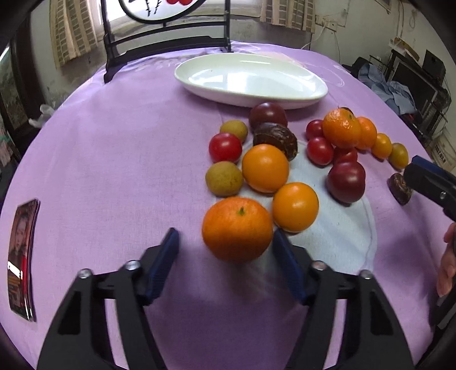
Is the large mandarin wider than a width of 2 cm? Write 1 for yes and 0 for no.
1
In this wrist-camera image, is the large mandarin farther from the camera than the empty white oval plate @ (x=251, y=77) or closer to it?
closer
To get the large mandarin to the empty white oval plate @ (x=251, y=77), which way does it have to go in the frame: down or up?
up
